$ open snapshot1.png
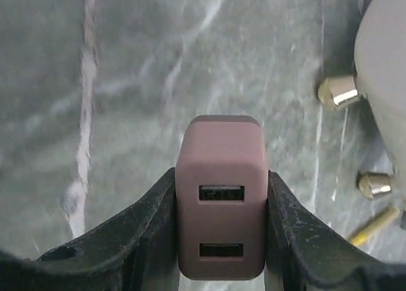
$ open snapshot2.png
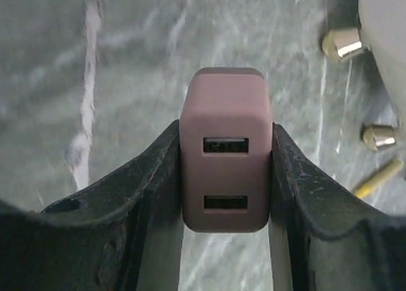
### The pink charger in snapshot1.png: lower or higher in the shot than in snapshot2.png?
lower

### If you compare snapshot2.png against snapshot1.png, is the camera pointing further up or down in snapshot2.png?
down

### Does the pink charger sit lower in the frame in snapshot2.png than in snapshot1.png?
no

